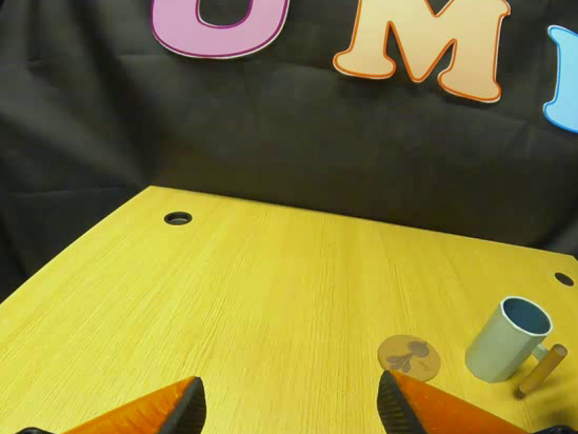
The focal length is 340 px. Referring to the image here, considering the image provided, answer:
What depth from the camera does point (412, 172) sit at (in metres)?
0.593

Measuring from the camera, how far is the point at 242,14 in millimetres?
454

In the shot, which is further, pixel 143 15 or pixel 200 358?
pixel 143 15

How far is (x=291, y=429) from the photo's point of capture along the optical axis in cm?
24.7

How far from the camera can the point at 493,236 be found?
648 millimetres

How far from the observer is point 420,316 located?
415 mm

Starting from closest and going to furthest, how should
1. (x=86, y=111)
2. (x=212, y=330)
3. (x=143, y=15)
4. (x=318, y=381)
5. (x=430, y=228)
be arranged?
(x=318, y=381) → (x=212, y=330) → (x=143, y=15) → (x=86, y=111) → (x=430, y=228)

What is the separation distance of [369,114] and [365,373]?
454 mm

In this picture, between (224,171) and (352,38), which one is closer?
(352,38)

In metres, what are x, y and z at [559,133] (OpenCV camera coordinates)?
(0.548, -0.209, 0.503)

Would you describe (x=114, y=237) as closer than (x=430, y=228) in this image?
Yes

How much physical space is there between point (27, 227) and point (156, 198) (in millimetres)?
339

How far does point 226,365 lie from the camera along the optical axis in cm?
31.0

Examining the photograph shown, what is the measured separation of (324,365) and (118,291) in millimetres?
276

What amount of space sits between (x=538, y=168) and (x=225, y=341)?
0.681 m

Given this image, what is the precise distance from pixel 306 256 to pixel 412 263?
0.182 metres

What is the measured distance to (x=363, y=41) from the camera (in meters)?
0.471

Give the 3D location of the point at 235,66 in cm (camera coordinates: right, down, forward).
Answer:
(-9.0, -28.8, 51.2)

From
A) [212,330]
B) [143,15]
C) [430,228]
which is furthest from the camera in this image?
[430,228]

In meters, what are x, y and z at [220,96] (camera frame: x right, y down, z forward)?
(-0.119, -0.239, 0.544)

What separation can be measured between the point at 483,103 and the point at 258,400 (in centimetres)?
62.2

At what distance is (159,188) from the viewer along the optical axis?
697 mm

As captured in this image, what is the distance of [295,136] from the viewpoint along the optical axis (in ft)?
1.894
